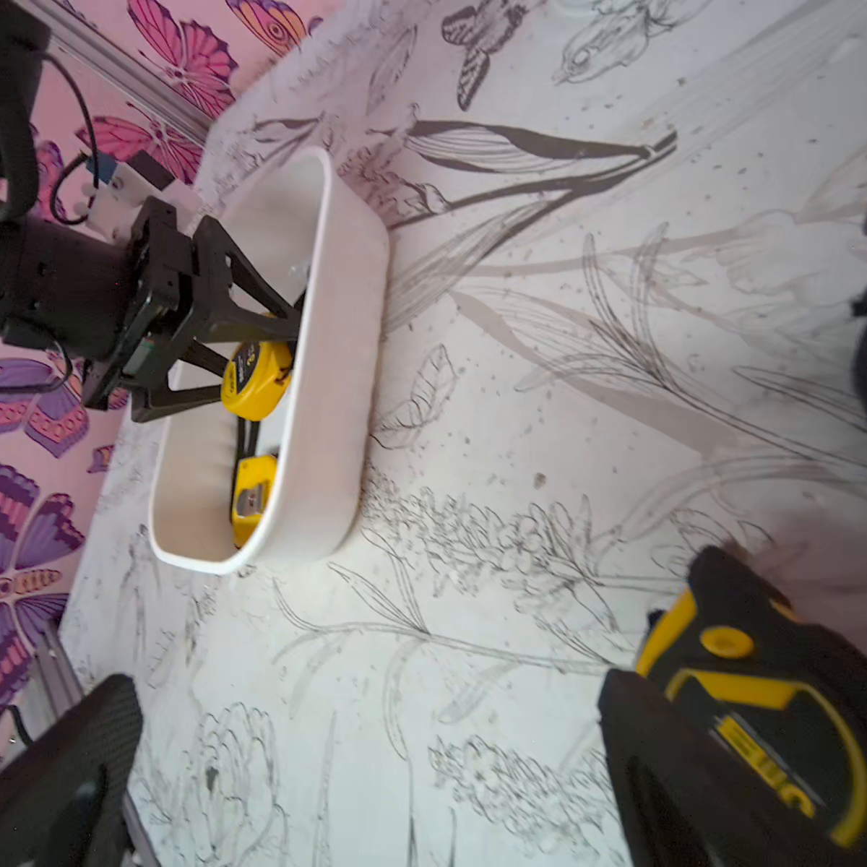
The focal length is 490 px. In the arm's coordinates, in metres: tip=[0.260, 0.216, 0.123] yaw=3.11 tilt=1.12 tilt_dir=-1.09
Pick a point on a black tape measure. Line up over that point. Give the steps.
Black tape measure: at (792, 742)
Where the gripper would land: (608, 692)
Gap right in the image ≈ 0.053 m
Gap up in the image ≈ -0.007 m
Image right, in the arm's axes = (cos(yaw), sin(yaw)) = (cos(3.11), sin(3.11)) = (-1.000, 0.032)
Image up, in the arm's axes = (-sin(yaw), cos(yaw)) = (-0.032, -1.000)
Move = gap right × image right + gap up × image up = 0.053 × (-1.000, 0.032) + (-0.007) × (-0.032, -1.000) = (-0.053, 0.009) m
New position = tip + move = (0.260, 0.216) + (-0.053, 0.009) = (0.207, 0.225) m
Length of the move = √((-0.053)² + 0.009²) = 0.054 m
Lined up already (within 0.02 m)? 0.054 ≥ 0.02, so no
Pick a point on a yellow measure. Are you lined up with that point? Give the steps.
Yellow measure: at (262, 363)
Where the gripper would land: (608, 692)
Gap right in the image ≈ -0.147 m
Gap up in the image ≈ 0.160 m
Image right, in the arm's axes = (cos(yaw), sin(yaw)) = (cos(3.11), sin(3.11)) = (-1.000, 0.032)
Image up, in the arm's axes = (-sin(yaw), cos(yaw)) = (-0.032, -1.000)
Move = gap right × image right + gap up × image up = -0.147 × (-1.000, 0.032) + 0.160 × (-0.032, -1.000) = (0.142, -0.165) m
New position = tip + move = (0.260, 0.216) + (0.142, -0.165) = (0.402, 0.051) m
Length of the move = √(0.142² + (-0.165)²) = 0.218 m
Lined up (within 0.02 m)? 0.218 ≥ 0.02, so no
